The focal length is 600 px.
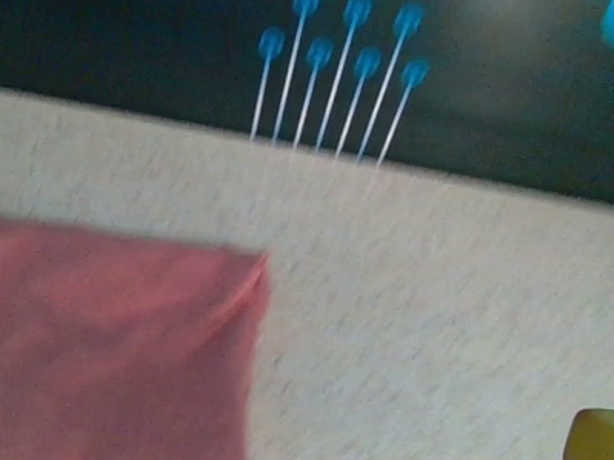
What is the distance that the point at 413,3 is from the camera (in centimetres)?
41.9

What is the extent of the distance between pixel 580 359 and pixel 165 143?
33.8 centimetres

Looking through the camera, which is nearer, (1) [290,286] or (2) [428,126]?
(1) [290,286]

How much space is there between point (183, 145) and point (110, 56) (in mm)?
89

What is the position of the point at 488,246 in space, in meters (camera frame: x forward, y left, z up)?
(0.471, -0.138, -0.013)

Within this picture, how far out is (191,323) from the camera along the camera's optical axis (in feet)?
1.090

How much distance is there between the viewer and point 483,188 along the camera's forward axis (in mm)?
519

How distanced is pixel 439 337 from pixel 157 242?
192 mm

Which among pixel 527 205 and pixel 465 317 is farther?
pixel 527 205

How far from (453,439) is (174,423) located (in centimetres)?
16.4

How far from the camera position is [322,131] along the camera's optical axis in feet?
1.621

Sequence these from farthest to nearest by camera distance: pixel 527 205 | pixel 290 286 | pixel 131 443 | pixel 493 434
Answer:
pixel 527 205, pixel 290 286, pixel 493 434, pixel 131 443

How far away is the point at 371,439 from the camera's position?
0.340 metres

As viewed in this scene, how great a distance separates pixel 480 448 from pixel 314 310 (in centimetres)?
12.6

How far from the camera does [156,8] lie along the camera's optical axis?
424 millimetres

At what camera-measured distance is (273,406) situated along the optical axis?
1.114 feet

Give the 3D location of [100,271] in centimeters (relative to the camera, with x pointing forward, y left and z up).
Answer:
(33.0, 11.6, -2.3)

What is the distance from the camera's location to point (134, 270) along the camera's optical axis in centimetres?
33.8

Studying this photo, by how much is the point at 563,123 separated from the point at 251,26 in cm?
25.7

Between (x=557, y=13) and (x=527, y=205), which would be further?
(x=527, y=205)

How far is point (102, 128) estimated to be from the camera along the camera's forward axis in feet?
1.524

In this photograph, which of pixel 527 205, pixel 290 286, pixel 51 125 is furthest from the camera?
pixel 527 205

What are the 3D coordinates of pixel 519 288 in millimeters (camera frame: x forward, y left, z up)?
(447, -153, -42)
